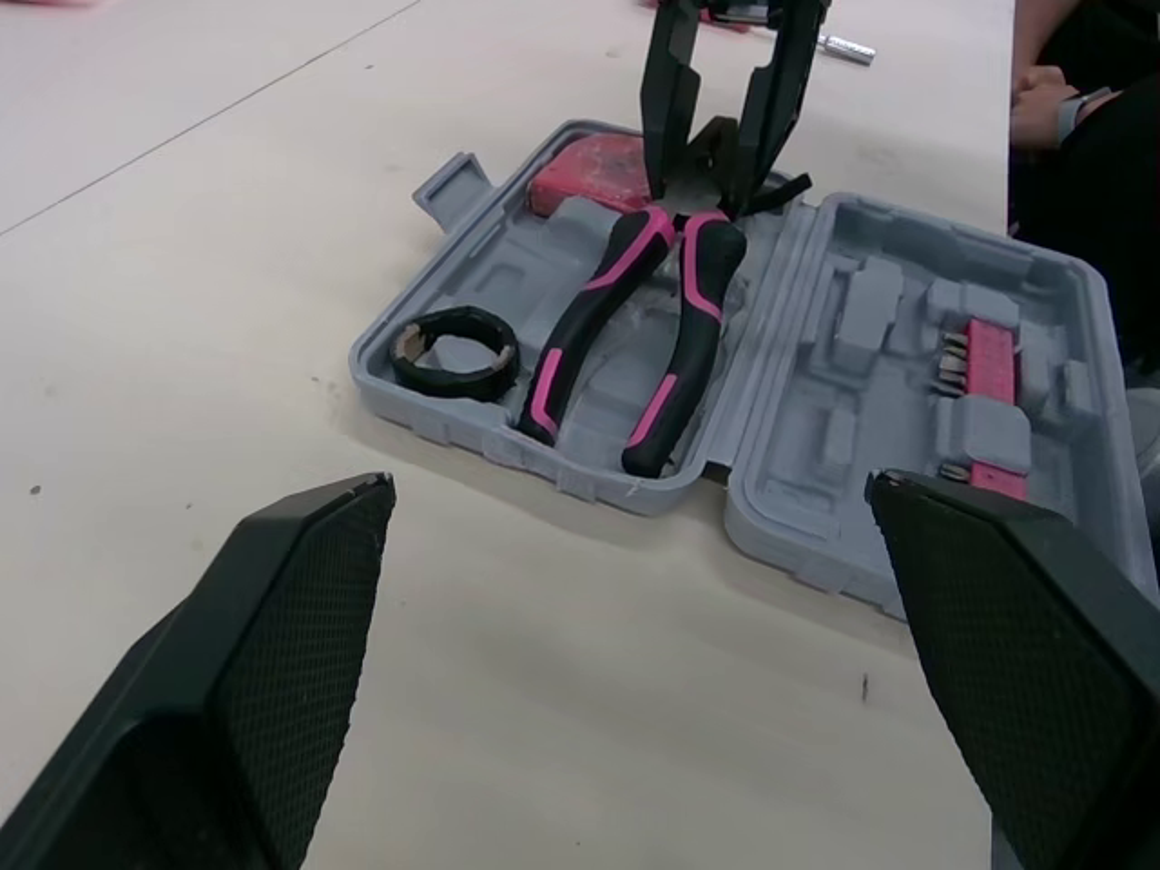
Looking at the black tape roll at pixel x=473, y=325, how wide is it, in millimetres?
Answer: 42 millimetres
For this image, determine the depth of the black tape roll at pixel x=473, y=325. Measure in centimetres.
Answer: 25.2 centimetres
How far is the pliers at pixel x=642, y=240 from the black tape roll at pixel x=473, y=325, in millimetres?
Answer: 66 millimetres
